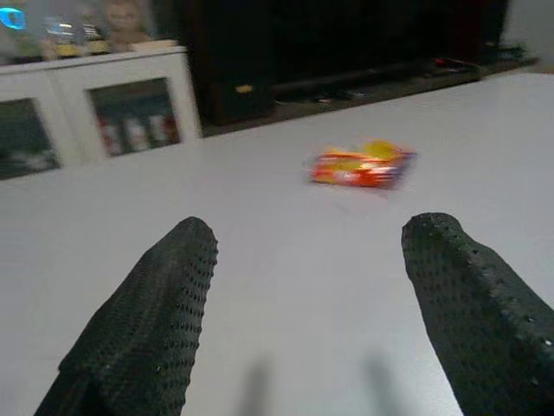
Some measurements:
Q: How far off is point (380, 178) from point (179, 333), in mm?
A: 368 mm.
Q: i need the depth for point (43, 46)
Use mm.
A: 1154 mm.
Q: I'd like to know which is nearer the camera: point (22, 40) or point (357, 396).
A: Point (357, 396).
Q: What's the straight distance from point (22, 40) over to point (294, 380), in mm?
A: 1425 mm.
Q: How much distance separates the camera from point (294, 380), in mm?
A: 199 mm.
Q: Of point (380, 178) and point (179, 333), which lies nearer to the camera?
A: Point (179, 333).
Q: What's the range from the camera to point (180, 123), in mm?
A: 1132 mm.
